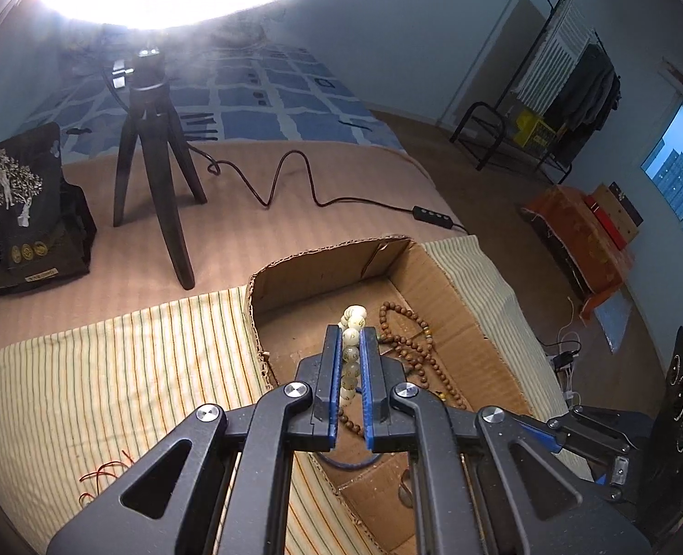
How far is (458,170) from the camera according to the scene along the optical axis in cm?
140.7

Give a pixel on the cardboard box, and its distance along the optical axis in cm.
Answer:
[433,298], 26.6 cm

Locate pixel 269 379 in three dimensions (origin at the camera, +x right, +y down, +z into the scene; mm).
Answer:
(-44, 62, 160)

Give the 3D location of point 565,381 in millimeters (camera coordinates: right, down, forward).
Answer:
(829, 403, 754)

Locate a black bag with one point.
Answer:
[27, 202]

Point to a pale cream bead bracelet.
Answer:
(352, 341)

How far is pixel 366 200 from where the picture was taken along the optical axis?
38.7cm

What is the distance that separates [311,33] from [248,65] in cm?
69.6

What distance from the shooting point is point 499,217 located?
4.118 feet

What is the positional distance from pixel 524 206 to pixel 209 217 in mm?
1644

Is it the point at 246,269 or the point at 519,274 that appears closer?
the point at 246,269

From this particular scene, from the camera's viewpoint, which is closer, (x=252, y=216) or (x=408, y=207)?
(x=252, y=216)

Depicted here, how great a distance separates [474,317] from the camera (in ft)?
0.776

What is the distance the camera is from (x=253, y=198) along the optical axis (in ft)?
1.076

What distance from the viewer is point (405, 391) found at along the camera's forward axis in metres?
0.080

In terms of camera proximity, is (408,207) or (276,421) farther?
(408,207)

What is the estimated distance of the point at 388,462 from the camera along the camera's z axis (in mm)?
195

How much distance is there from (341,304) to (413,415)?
0.647 ft

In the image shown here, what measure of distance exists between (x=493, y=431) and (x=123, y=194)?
329 millimetres

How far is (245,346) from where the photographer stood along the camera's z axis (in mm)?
221
